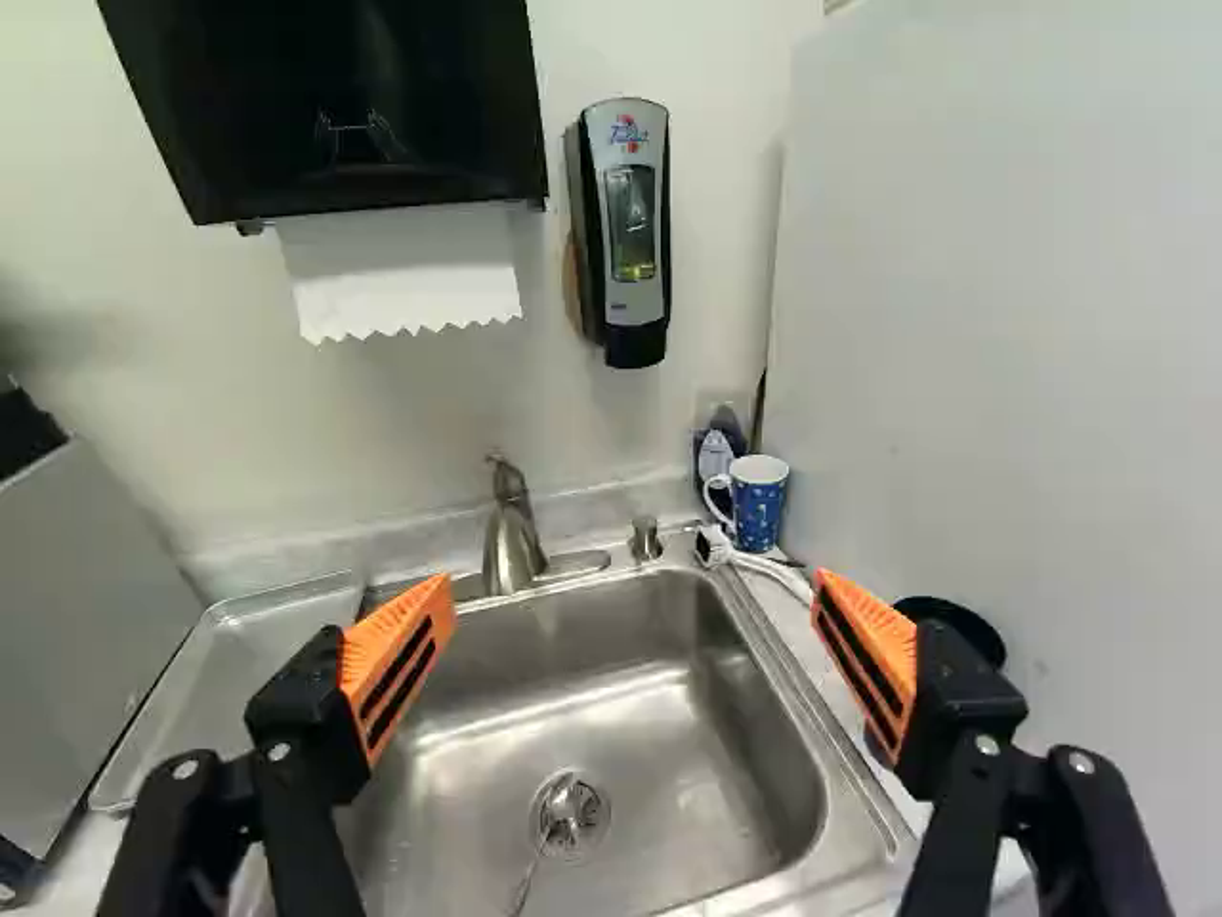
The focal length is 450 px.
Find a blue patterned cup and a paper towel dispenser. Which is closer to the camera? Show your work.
Blue patterned cup: pixel (760, 499), depth: about 67.6 cm
Paper towel dispenser: pixel (333, 104), depth: about 31.8 cm
Comparison: 31.8 < 67.6
Answer: paper towel dispenser
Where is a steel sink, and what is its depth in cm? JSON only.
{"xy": [650, 719], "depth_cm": 71.7}
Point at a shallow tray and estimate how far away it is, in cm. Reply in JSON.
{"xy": [239, 669], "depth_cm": 59.8}
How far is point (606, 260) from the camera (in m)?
0.552
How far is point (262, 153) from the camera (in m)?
0.320
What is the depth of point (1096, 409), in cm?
29.5
